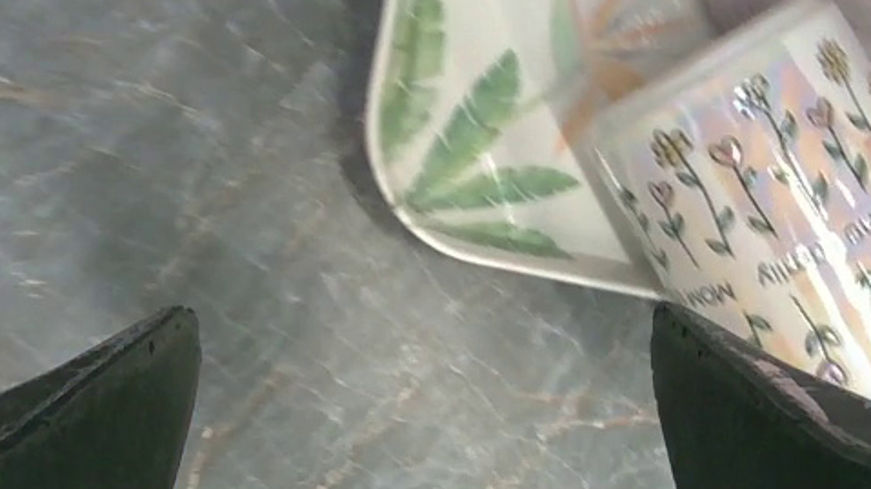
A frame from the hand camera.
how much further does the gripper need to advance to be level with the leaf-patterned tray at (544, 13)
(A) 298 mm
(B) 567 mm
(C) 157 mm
(C)

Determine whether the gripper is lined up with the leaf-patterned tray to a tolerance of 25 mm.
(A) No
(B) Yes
(A)

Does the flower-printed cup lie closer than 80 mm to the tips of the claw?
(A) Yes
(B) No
(B)

